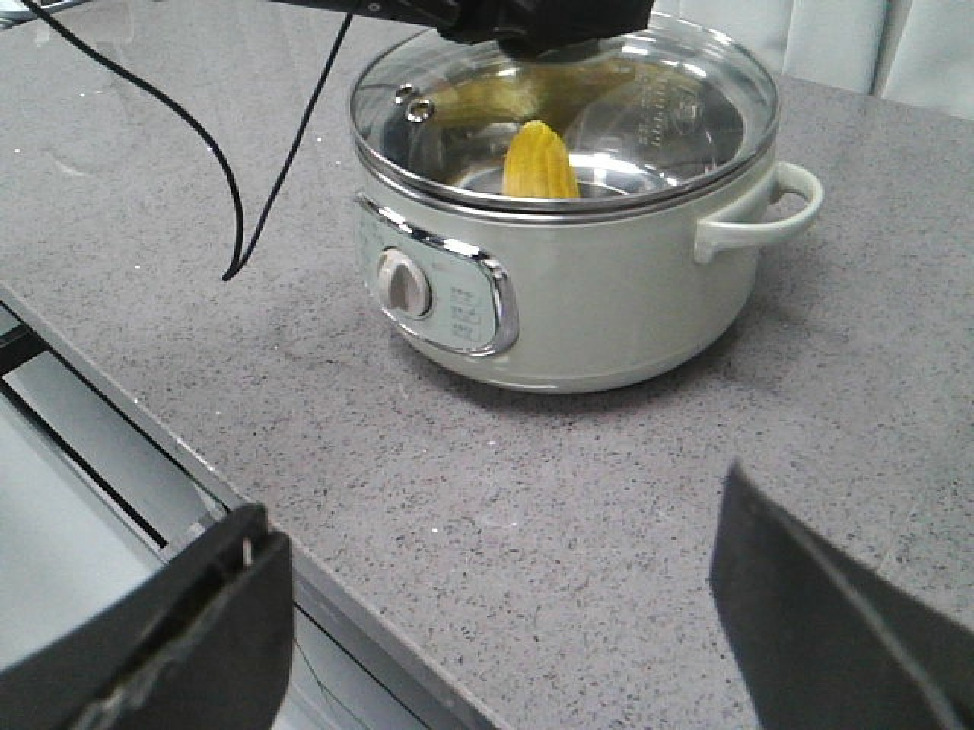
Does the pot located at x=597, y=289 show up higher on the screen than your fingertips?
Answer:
Yes.
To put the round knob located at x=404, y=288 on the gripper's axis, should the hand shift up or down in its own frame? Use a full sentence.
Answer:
To aim directly at the round knob located at x=404, y=288, the end effector must shift, in its own frame, down.
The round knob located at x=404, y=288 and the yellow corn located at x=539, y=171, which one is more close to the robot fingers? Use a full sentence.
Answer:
Relative to the fingertips, the closer of the round knob located at x=404, y=288 and the yellow corn located at x=539, y=171 is the round knob.
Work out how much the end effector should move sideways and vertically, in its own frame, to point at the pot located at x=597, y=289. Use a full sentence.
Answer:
In the tool frame, pointing the fingers straight at the pot located at x=597, y=289 calls for a shift of 2.0 inches to the right and 1.2 inches down.
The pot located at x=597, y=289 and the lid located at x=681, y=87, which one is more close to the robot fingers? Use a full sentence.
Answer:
Relative to the fingertips, the closer of the pot located at x=597, y=289 and the lid located at x=681, y=87 is the pot.
